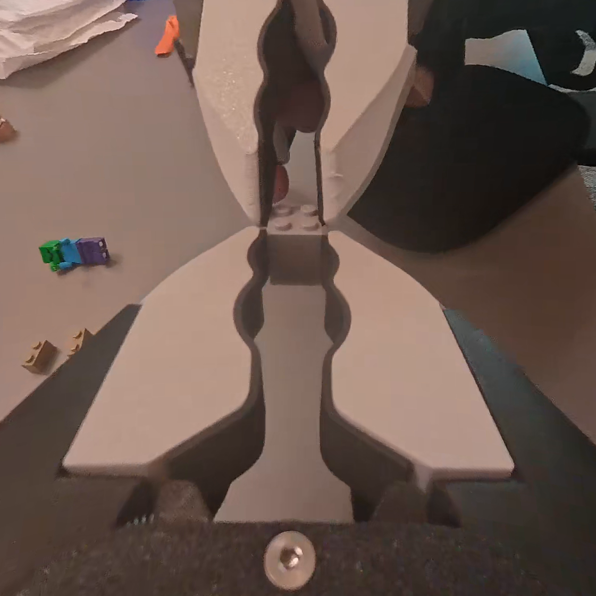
Input: What's the camera depth reading for the tabletop at pixel x=97, y=152, in cm? Answer in a sentence.
Output: The camera depth at the tabletop at pixel x=97, y=152 is 35.2 cm.
Input: Which would the camera see as farther away: point x=495, y=5 or point x=508, y=418? Answer in a sentence.
Output: Of the two, point x=495, y=5 and point x=508, y=418, the farther is point x=495, y=5.
Input: Estimate depth: point x=101, y=43. Answer in cm. Answer in a sentence.
Output: The depth of point x=101, y=43 is 46.9 cm.
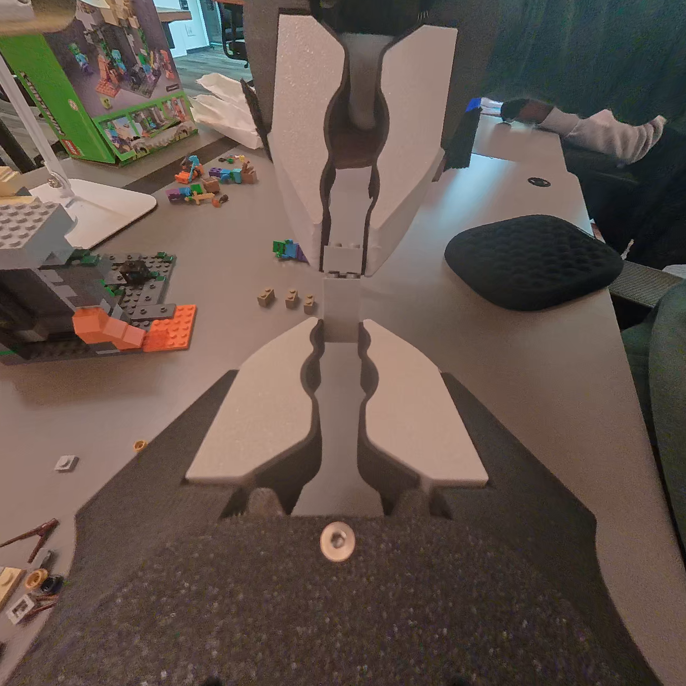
Input: What's the camera depth reading for the table at pixel x=464, y=371, in cm? Answer in a sentence.
Output: The camera depth at the table at pixel x=464, y=371 is 23.3 cm.
Input: Which would the camera see as farther away: point x=623, y=41 or point x=340, y=85? Answer in a sentence.
Output: Of the two, point x=623, y=41 and point x=340, y=85, the farther is point x=623, y=41.
Input: Estimate depth: the grey brick at pixel x=341, y=308. Answer in cm. Answer in a sentence.
Output: The depth of the grey brick at pixel x=341, y=308 is 12.5 cm.
